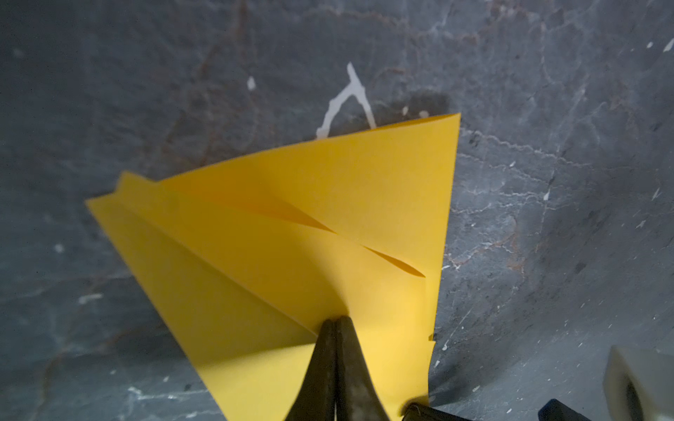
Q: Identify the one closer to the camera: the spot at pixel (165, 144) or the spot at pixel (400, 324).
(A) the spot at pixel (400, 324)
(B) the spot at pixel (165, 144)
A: (B)
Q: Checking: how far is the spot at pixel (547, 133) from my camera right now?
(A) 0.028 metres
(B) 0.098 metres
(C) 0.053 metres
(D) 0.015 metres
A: (B)
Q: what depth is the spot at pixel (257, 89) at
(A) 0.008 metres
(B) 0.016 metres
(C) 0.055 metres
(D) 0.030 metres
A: (C)
